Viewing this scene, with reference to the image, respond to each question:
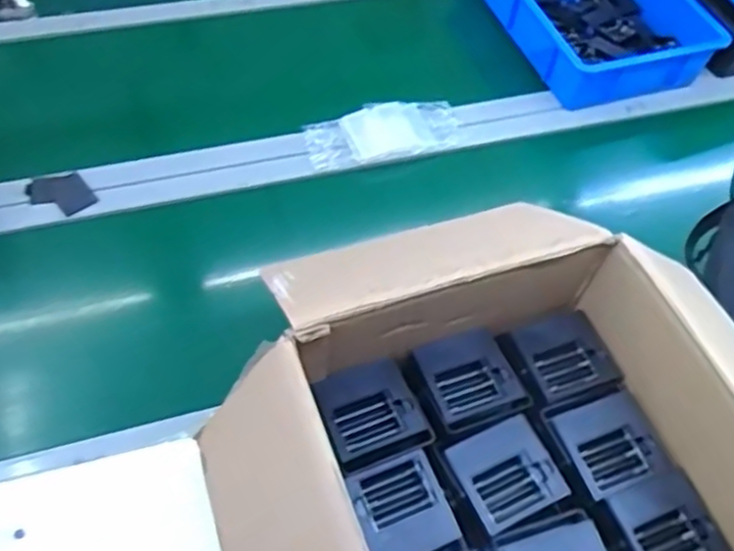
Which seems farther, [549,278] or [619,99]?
[619,99]

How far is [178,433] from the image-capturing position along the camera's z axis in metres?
0.754

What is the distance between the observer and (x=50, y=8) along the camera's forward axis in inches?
47.39

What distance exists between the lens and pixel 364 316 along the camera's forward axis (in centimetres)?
59.3

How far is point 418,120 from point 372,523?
0.622 m

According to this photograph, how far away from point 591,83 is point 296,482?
783mm

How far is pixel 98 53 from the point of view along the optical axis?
45.54 inches

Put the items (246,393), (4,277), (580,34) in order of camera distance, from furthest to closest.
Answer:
(580,34) > (4,277) > (246,393)

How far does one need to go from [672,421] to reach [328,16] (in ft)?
2.853

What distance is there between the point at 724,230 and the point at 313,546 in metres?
0.630

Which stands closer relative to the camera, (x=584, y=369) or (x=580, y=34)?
(x=584, y=369)

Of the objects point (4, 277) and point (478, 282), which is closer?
point (478, 282)

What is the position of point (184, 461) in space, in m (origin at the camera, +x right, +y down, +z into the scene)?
(-0.192, 0.195, 0.739)

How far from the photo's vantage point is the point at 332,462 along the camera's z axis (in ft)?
1.731

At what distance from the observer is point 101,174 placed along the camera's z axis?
96.8cm

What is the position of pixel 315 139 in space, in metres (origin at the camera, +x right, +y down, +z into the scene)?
(-0.074, -0.197, 1.017)

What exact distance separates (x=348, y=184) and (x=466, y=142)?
7.32 inches

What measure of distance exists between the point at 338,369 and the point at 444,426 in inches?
4.39

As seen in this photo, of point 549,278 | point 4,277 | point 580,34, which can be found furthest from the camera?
point 580,34

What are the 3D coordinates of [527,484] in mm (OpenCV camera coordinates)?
(143, 186, 628)

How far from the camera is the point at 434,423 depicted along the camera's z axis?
2.156ft

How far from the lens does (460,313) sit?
0.663 metres

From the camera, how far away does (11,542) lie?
2.271 feet
